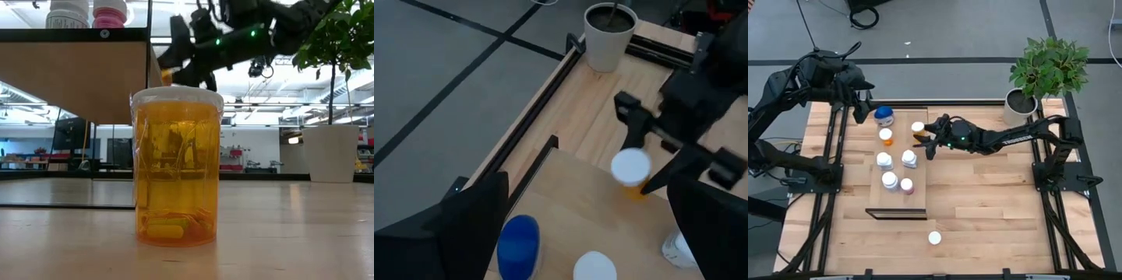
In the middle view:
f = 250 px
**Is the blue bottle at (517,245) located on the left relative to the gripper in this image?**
yes

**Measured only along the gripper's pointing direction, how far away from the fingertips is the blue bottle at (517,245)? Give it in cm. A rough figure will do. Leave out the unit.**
10

